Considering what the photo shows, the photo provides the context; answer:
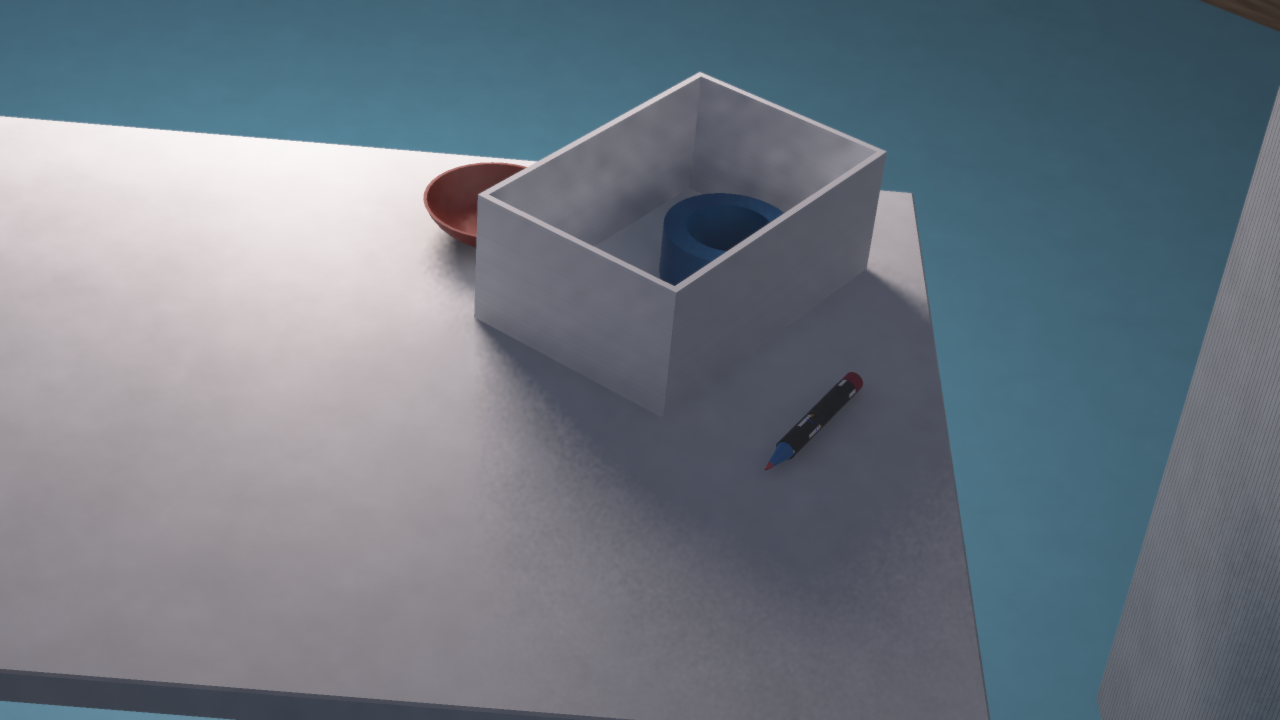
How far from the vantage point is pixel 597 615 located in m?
1.360

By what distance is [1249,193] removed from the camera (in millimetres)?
1855

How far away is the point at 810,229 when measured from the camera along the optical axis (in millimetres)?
1620

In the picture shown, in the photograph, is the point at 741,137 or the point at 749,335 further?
the point at 741,137

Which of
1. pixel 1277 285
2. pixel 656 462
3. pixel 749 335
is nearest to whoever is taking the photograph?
pixel 656 462

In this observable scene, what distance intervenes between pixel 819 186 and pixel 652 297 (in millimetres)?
299

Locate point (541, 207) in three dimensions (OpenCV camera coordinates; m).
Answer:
(-0.083, -0.128, 1.642)

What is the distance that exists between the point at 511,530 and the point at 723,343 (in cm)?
26.1

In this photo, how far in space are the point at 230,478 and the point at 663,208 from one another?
0.528m

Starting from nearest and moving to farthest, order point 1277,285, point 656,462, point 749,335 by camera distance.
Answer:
point 656,462
point 749,335
point 1277,285

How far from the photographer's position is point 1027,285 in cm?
295.7

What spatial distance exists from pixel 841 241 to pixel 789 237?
9.9 centimetres

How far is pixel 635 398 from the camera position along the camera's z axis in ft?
5.112

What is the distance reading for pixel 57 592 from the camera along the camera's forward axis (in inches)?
52.71

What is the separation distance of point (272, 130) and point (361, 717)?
2011 mm

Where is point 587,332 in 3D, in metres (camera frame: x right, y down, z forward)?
(-0.042, -0.022, 1.560)

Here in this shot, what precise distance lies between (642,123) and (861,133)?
163.8cm

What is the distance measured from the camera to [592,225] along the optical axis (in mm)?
1720

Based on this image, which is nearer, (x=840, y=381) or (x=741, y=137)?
(x=840, y=381)

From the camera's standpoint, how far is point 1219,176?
3.274 m

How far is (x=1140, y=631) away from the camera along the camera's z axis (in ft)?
6.892

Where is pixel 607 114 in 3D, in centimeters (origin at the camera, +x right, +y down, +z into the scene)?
(-5.5, -41.2, 328.9)

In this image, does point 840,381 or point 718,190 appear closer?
point 840,381
